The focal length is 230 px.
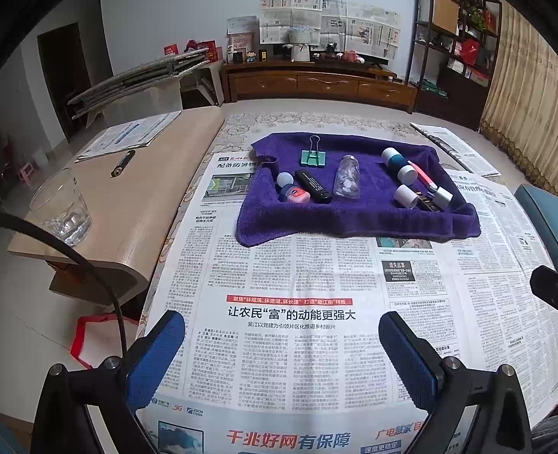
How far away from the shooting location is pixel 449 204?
323 mm

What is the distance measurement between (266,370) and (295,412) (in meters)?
0.049

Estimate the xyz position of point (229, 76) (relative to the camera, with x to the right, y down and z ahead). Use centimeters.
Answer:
(-44.5, -136.9, 175.2)

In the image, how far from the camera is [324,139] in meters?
0.416

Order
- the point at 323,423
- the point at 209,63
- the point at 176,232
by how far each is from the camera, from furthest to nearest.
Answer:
1. the point at 209,63
2. the point at 176,232
3. the point at 323,423

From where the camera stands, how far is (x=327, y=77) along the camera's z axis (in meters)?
1.740

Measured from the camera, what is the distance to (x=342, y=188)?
0.329 meters

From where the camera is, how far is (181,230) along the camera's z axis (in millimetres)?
307

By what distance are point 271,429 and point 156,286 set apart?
0.666 ft

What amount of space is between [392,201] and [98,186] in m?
0.504

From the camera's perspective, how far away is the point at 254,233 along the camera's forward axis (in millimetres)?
289

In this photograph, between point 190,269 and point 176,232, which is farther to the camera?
point 176,232

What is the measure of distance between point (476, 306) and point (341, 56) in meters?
2.156

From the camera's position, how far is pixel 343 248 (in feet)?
0.911

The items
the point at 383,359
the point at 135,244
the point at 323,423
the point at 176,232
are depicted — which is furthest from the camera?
the point at 176,232

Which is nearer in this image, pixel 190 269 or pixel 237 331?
pixel 237 331

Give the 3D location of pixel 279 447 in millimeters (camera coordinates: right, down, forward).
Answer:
(-1, 190, 134)

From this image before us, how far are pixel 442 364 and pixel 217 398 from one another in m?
0.193

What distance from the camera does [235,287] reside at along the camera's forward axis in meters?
0.247

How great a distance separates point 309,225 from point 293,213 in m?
0.026

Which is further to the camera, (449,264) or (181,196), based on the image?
(181,196)

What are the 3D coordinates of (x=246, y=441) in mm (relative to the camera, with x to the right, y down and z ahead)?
(-30, 186, 137)

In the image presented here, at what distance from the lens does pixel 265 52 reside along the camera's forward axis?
1625 mm
